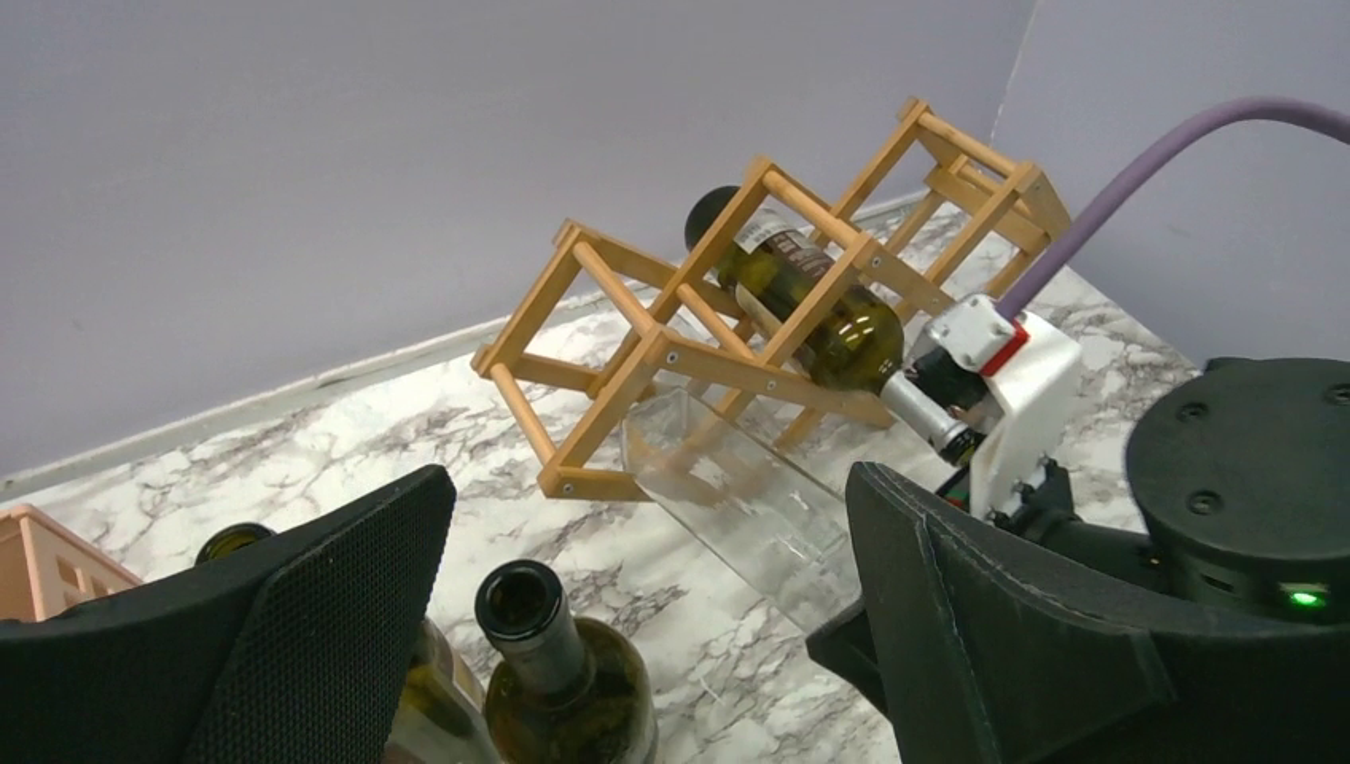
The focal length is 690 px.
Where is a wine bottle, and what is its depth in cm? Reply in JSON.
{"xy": [569, 712], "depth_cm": 27.9}
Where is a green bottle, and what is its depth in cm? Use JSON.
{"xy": [771, 266], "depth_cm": 51.0}
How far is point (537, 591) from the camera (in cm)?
23.5
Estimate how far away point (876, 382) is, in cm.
47.2
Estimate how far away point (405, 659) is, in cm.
12.3
